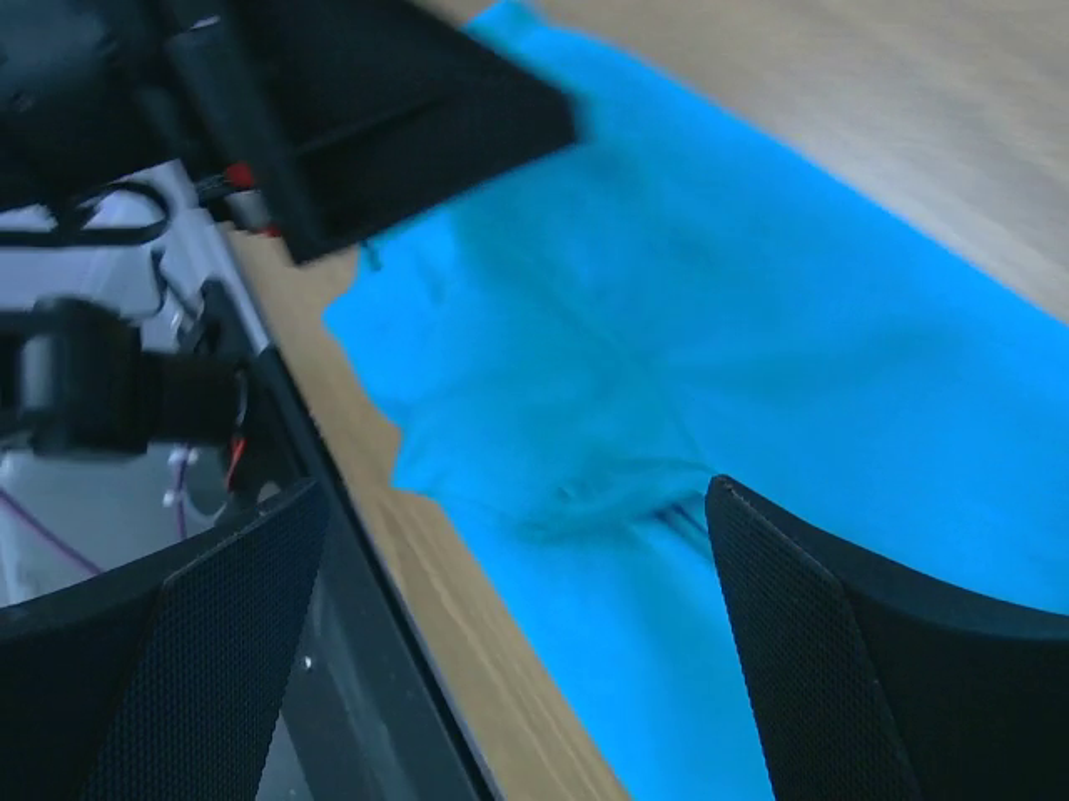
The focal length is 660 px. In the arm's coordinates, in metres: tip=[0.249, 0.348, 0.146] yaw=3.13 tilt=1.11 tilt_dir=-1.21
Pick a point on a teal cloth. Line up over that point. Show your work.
Teal cloth: at (665, 307)
Spot straight below the gripper: (718, 484)
Offset right in the picture ≈ -0.018 m
Offset up in the picture ≈ 0.071 m
Picture right, in the arm's axes = (cos(yaw), sin(yaw)) = (cos(3.13), sin(3.13)) = (-1.000, 0.012)
Picture up, in the arm's axes = (-sin(yaw), cos(yaw)) = (-0.012, -1.000)
Move = offset right × picture right + offset up × picture up = -0.018 × (-1.000, 0.012) + 0.071 × (-0.012, -1.000) = (0.017, -0.071) m
New position = tip + move = (0.249, 0.348) + (0.017, -0.071) = (0.266, 0.277) m
Distance to move = √(0.017² + (-0.071)²) = 0.073 m
Lined up to begin with (within 0.02 m)? 0.073 ≥ 0.02, so no
